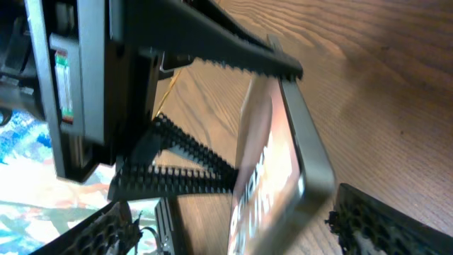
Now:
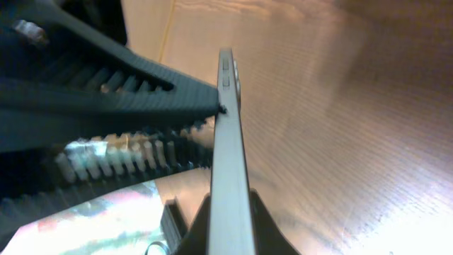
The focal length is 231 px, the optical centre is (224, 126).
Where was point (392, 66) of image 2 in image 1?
[418, 128]
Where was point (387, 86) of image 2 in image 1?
[410, 144]
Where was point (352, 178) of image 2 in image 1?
hidden
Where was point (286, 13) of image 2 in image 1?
[329, 50]
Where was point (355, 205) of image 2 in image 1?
hidden
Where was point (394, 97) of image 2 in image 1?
[414, 156]
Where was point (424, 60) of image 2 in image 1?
[450, 131]
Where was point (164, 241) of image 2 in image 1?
[155, 228]
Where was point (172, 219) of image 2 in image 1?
[168, 209]
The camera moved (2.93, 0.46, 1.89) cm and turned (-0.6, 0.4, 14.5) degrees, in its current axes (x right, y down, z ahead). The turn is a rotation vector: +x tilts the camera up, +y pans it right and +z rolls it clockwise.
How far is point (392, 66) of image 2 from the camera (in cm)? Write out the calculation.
In image 1: (418, 128)
Lens distortion: small
Corrected for the turn = (418, 128) rotated by (0.6, -0.4, -14.5) degrees = (410, 77)
Parallax in x = 410 − 392 = 18 px
Pixels from centre = 410 − 224 = 186 px
Depth = (focal length × move right − pixels from centre × move ahead) / parallax = (231 × 2.93 − 186 × 1.89) / 18 = (676.83 − 351.54) / 18 = 325.29 / 18 = 18.1 cm
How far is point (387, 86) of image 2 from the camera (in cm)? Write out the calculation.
In image 1: (410, 144)
Lens distortion: small
Corrected for the turn = (410, 144) rotated by (0.6, -0.4, -14.5) degrees = (406, 95)
Parallax in x = 406 − 387 = 19 px
Pixels from centre = 406 − 224 = 182 px
Depth = (focal length × move right − pixels from centre × move ahead) / parallax = (231 × 2.93 − 182 × 1.89) / 19 = (676.83 − 343.98) / 19 = 332.85 / 19 = 17.5 cm
